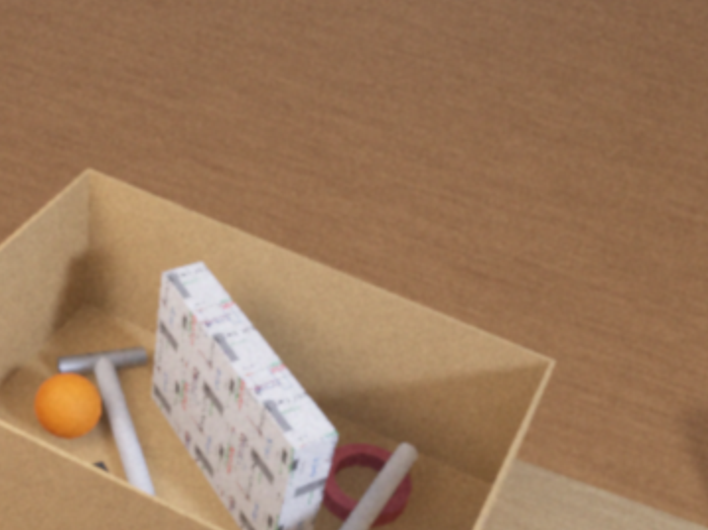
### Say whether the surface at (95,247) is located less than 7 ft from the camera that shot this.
Yes

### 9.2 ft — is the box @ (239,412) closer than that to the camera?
Yes

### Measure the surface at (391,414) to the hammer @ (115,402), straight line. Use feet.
About 1.1 ft

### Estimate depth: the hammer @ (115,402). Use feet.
About 4.5 ft

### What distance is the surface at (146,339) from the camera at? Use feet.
About 5.0 ft

